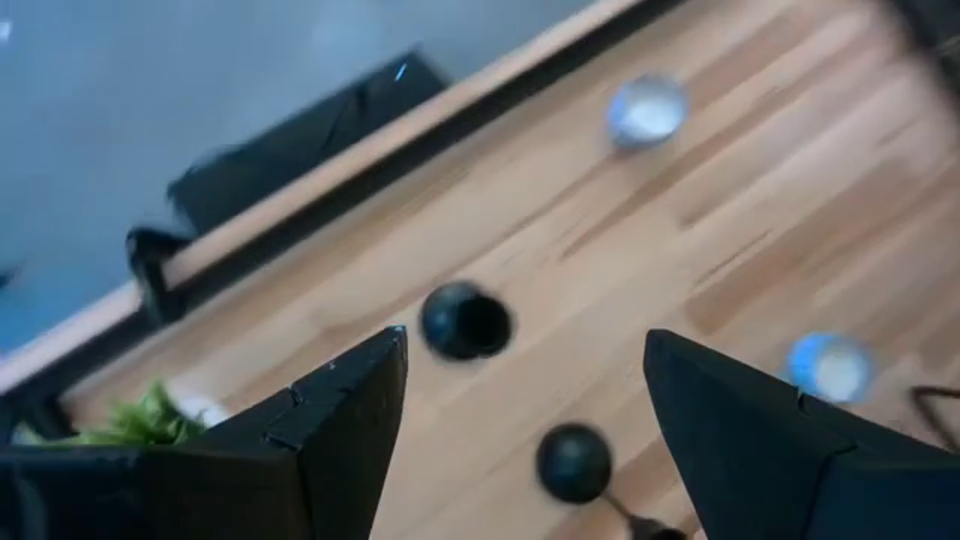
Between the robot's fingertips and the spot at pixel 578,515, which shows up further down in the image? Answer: The spot at pixel 578,515 is further down in the image.
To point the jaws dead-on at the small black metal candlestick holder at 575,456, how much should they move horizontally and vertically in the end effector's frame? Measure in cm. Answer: The gripper should go 6.7 centimetres right and 22.9 centimetres down.
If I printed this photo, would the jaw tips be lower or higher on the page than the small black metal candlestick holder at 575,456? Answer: The jaw tips are higher in the photo.
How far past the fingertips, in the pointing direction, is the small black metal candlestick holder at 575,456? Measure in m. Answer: Looks like 0.235 metres.
